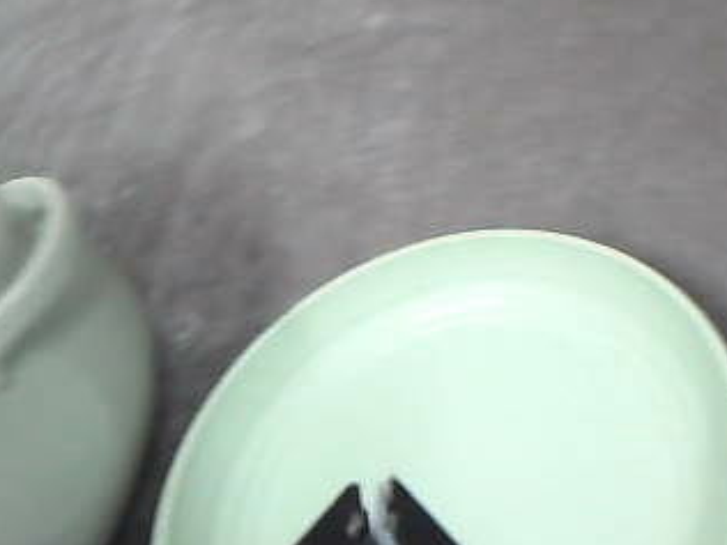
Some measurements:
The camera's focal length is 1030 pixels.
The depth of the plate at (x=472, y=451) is 35.0 cm.
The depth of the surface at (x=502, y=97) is 47.0 cm.
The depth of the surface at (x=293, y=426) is 39.0 cm.
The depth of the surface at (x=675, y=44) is 44.1 cm.
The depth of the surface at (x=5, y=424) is 33.2 cm.
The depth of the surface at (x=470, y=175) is 44.7 cm.
